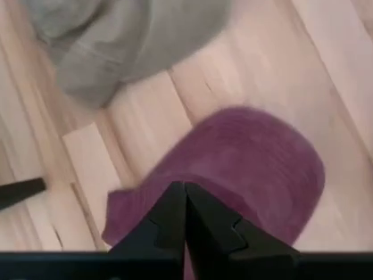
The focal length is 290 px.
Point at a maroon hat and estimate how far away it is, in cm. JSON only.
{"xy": [246, 176], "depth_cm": 24.3}
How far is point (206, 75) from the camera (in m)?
0.294
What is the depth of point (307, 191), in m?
0.250
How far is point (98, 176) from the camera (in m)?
0.312
